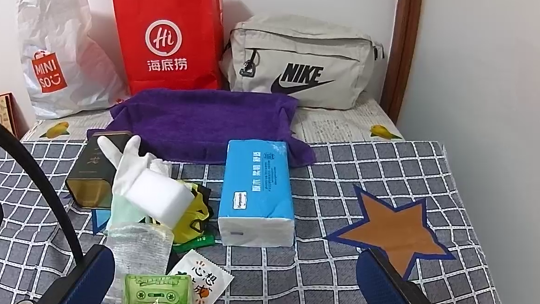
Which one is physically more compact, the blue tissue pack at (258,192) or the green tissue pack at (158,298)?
green tissue pack
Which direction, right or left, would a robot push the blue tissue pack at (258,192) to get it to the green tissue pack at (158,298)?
left
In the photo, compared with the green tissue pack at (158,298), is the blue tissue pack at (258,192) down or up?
up
